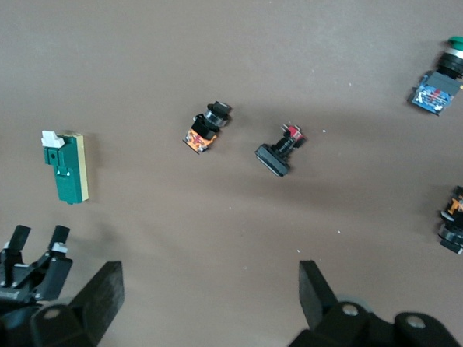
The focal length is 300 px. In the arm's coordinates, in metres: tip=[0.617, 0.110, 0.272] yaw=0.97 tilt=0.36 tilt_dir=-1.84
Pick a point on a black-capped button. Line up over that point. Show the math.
Black-capped button: pixel (278, 153)
Where the gripper would land: (286, 162)
Offset right in the picture: about -0.012 m
Offset up in the picture: about 0.012 m
Picture right, in the arm's axes = (cos(yaw), sin(yaw)) = (cos(0.97), sin(0.97)) = (0.565, 0.825)
Picture up, in the arm's axes = (-sin(yaw), cos(yaw)) = (-0.825, 0.565)
Move = offset right * picture right + offset up * picture up = -0.012 * (0.565, 0.825) + 0.012 * (-0.825, 0.565) = (-0.017, -0.003) m
New position = tip + move = (0.617, 0.110) + (-0.017, -0.003) = (0.600, 0.107) m
Length of the move = sqrt((-0.017)^2 + (-0.003)^2) = 0.017 m
Lined up already (within 0.02 m)? 0.017 < 0.02, so yes
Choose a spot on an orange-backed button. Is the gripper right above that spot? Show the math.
Orange-backed button: pixel (205, 125)
Where the gripper would land: (286, 162)
Offset right in the picture: about -0.114 m
Offset up in the picture: about 0.048 m
Picture right, in the arm's axes = (cos(yaw), sin(yaw)) = (cos(0.97), sin(0.97)) = (0.565, 0.825)
Picture up, in the arm's axes = (-sin(yaw), cos(yaw)) = (-0.825, 0.565)
Move = offset right * picture right + offset up * picture up = -0.114 * (0.565, 0.825) + 0.048 * (-0.825, 0.565) = (-0.104, -0.067) m
New position = tip + move = (0.617, 0.110) + (-0.104, -0.067) = (0.513, 0.043) m
Length of the move = sqrt((-0.104)^2 + (-0.067)^2) = 0.124 m
Lined up (within 0.02 m)? 0.124 >= 0.02, so no
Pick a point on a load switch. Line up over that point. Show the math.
Load switch: pixel (68, 168)
Where the gripper would land: (286, 162)
Offset right in the picture: about -0.367 m
Offset up in the picture: about -0.030 m
Picture right, in the arm's axes = (cos(yaw), sin(yaw)) = (cos(0.97), sin(0.97)) = (0.565, 0.825)
Picture up, in the arm's axes = (-sin(yaw), cos(yaw)) = (-0.825, 0.565)
Move = offset right * picture right + offset up * picture up = -0.367 * (0.565, 0.825) + (-0.030) * (-0.825, 0.565) = (-0.183, -0.320) m
New position = tip + move = (0.617, 0.110) + (-0.183, -0.320) = (0.434, -0.210) m
Length of the move = sqrt((-0.183)^2 + (-0.320)^2) = 0.369 m
Lined up already (within 0.02 m)? 0.369 >= 0.02, so no
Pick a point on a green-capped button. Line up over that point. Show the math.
Green-capped button: pixel (442, 79)
Where the gripper would land: (286, 162)
Offset right in the picture: about 0.167 m
Offset up in the picture: about 0.105 m
Picture right, in the arm's axes = (cos(yaw), sin(yaw)) = (cos(0.97), sin(0.97)) = (0.565, 0.825)
Picture up, in the arm's axes = (-sin(yaw), cos(yaw)) = (-0.825, 0.565)
Move = offset right * picture right + offset up * picture up = 0.167 * (0.565, 0.825) + 0.105 * (-0.825, 0.565) = (0.008, 0.197) m
New position = tip + move = (0.617, 0.110) + (0.008, 0.197) = (0.625, 0.307) m
Length of the move = sqrt(0.008^2 + 0.197^2) = 0.197 m
Lined up already (within 0.02 m)? 0.197 >= 0.02, so no
